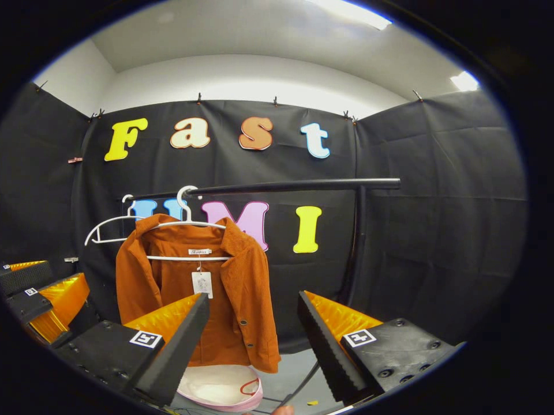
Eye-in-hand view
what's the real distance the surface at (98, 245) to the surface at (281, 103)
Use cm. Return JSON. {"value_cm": 162.5}
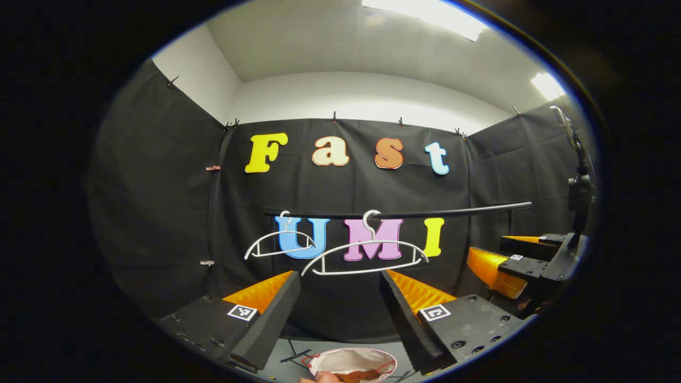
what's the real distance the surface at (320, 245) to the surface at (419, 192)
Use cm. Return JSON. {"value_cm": 73.7}
